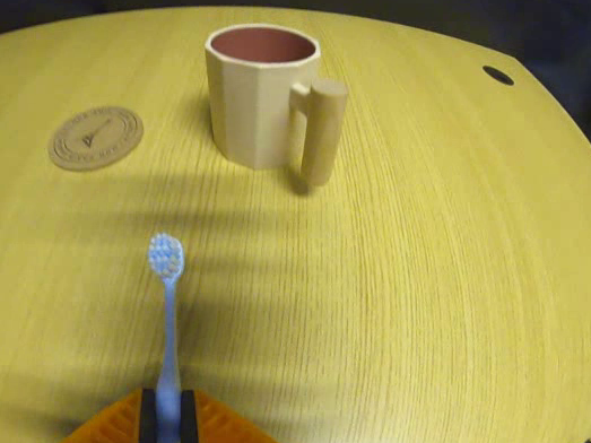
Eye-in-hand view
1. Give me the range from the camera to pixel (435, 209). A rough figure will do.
27 centimetres
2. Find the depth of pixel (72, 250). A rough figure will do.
21 centimetres
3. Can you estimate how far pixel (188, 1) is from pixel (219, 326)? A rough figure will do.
56 centimetres
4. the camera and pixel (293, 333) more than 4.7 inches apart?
yes
